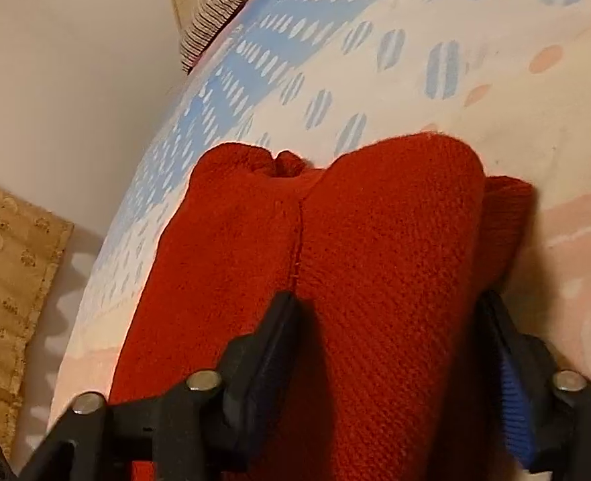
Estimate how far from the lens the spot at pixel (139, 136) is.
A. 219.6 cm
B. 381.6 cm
A.
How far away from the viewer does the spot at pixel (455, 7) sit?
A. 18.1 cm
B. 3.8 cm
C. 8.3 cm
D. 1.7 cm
A.
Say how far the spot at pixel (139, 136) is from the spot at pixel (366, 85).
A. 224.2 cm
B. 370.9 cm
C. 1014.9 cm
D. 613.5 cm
A.
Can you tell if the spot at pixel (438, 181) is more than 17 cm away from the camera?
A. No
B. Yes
A.
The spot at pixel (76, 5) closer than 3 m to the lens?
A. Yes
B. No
A.
